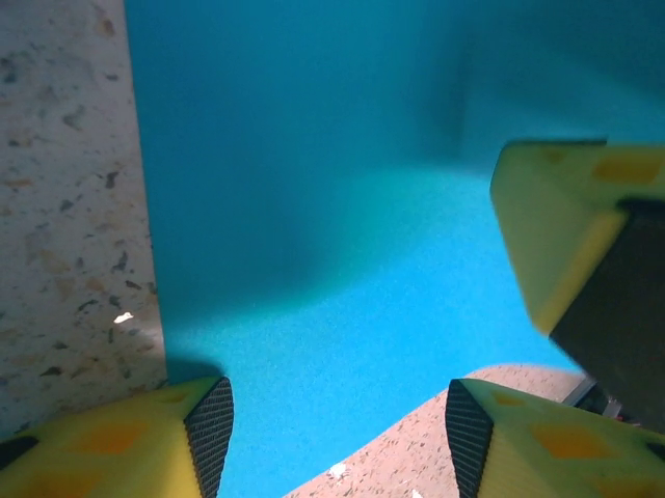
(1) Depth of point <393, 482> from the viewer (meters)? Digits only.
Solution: 0.179
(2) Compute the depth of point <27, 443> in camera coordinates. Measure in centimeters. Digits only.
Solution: 6.3
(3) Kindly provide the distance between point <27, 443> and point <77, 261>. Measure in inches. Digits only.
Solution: 1.2
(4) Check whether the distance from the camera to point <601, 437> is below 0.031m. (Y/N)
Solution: N.
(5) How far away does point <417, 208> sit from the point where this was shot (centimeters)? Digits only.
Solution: 11.2
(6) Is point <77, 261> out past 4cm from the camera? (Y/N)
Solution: Y.
